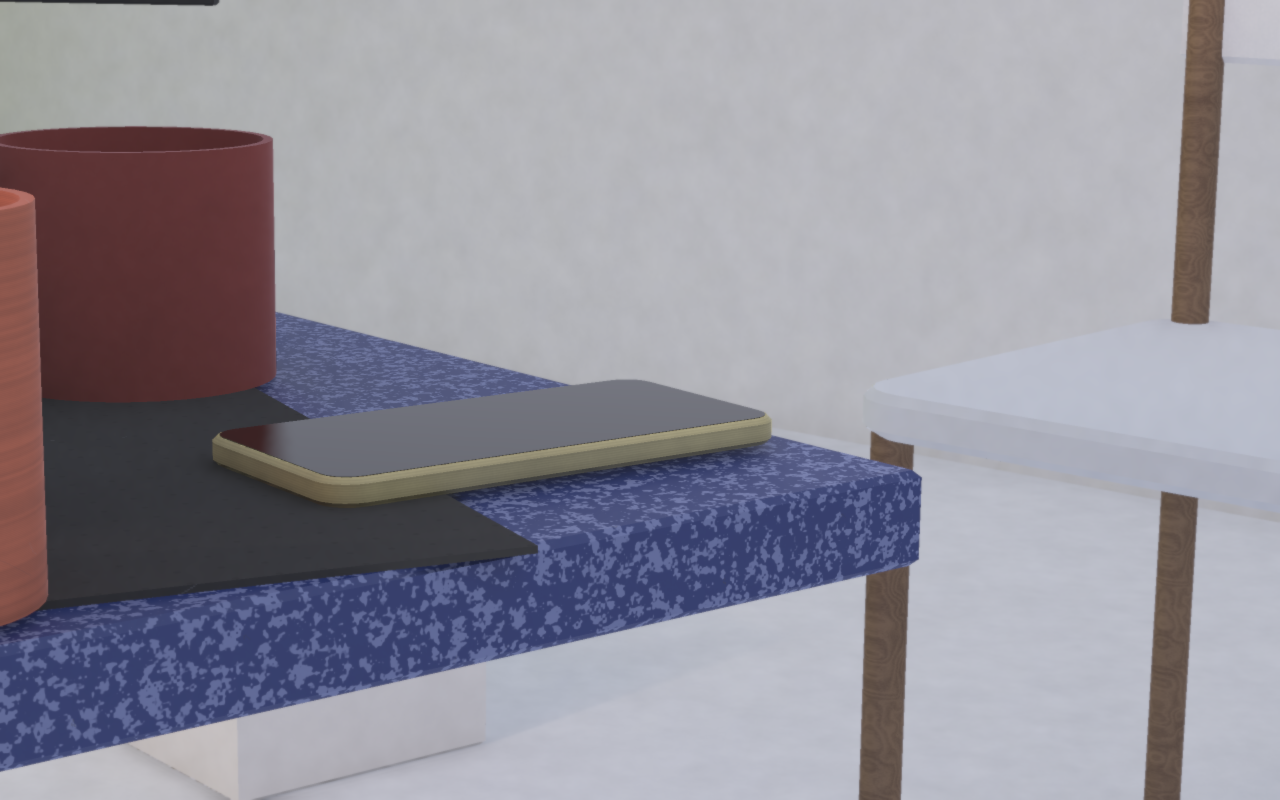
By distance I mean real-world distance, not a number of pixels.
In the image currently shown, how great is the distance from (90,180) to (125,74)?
3.963 meters

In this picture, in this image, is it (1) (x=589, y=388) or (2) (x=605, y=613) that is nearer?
(2) (x=605, y=613)

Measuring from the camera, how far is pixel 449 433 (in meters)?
0.694

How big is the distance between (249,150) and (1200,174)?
1.184 meters

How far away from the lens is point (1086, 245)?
329.6 centimetres

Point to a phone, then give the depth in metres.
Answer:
[486,441], 0.684 metres

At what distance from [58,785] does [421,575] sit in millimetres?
1667

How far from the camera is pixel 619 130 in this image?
381.5cm

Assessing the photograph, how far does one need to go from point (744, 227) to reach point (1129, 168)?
65.5cm

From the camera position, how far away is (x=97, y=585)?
0.566 metres

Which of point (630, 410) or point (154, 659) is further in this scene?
point (630, 410)

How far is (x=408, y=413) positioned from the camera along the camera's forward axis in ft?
2.361

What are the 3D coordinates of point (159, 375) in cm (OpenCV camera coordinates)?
(-14.9, -0.8, 77.1)

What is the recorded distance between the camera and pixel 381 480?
64.3 cm

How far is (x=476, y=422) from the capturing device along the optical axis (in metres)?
0.709

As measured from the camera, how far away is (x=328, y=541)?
608 mm

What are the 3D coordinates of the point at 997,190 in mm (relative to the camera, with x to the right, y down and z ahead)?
(486, -285, 3376)

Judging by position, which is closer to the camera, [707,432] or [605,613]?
[605,613]
